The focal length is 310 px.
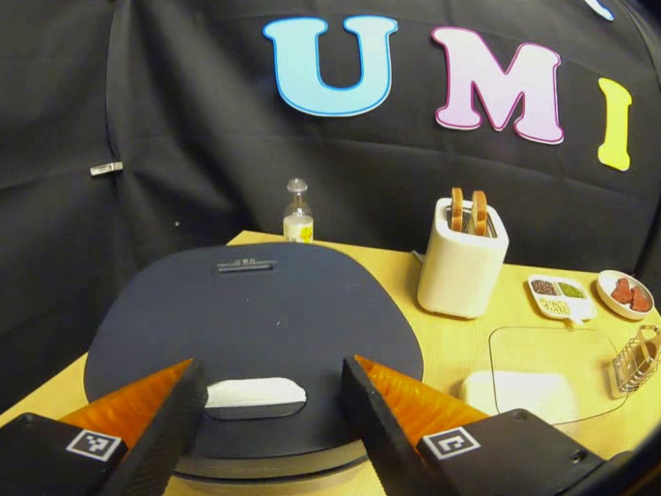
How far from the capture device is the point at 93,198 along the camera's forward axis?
67.0 cm

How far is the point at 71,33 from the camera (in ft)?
1.327

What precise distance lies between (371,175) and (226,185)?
1.278ft

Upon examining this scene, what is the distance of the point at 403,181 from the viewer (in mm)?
723

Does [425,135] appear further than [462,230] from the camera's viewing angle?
Yes

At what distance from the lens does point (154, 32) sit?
0.581m

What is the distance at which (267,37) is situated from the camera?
60.4 cm

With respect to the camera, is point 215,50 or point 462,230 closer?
point 462,230

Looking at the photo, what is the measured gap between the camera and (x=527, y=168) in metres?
0.649

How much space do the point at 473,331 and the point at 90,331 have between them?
99.2cm

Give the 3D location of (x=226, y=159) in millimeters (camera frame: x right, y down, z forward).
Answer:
(-272, -268, 756)

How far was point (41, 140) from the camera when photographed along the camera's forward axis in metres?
0.461

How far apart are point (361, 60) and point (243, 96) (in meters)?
0.319

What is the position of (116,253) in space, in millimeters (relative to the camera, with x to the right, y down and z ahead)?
(-650, 26, 780)

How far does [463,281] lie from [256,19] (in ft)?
2.745

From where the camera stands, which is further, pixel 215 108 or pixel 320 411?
pixel 215 108

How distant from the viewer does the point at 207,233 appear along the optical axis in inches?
33.34

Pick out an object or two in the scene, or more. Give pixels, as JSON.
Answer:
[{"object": "dark rice cooker", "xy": [255, 315]}]
